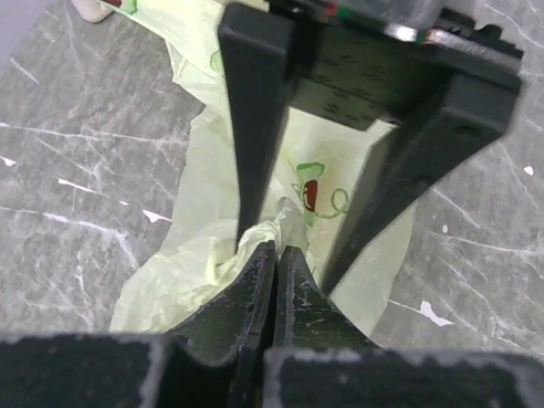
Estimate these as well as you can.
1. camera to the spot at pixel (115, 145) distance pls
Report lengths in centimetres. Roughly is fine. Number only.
55
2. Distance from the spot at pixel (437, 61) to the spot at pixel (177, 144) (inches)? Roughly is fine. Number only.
17
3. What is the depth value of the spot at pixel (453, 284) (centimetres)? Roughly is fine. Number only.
43
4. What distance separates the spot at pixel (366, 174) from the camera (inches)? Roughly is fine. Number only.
8
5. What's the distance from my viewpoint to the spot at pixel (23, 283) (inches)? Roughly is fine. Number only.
20
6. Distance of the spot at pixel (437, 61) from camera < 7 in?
yes
